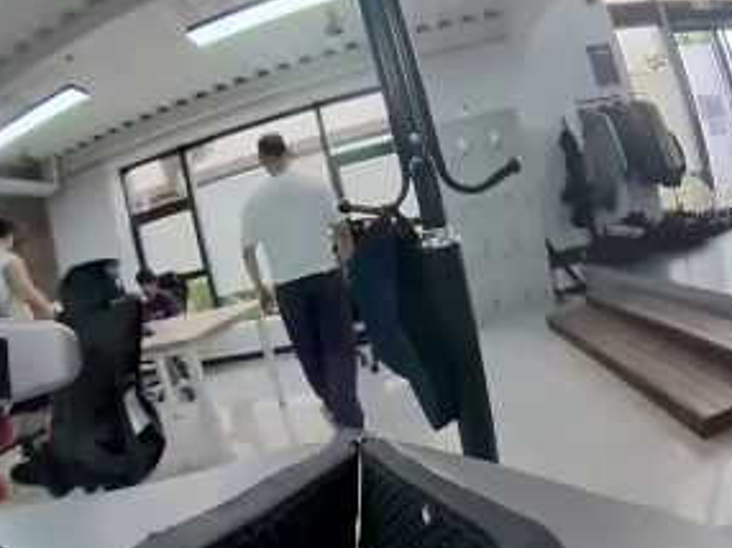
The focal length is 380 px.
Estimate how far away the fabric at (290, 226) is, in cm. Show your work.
True size: about 49.4 cm
Opposite edges: (276, 178), (305, 274)
Size in the image = sqrt((305 - 276)^2 + (274 - 178)^2) = 100 px
Distance from the camera = focal length * true size / size in the image = 380 * 49.4 / 100 = 187.7 cm
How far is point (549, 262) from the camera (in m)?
3.141
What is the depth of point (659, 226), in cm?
293.8
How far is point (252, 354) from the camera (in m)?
3.756
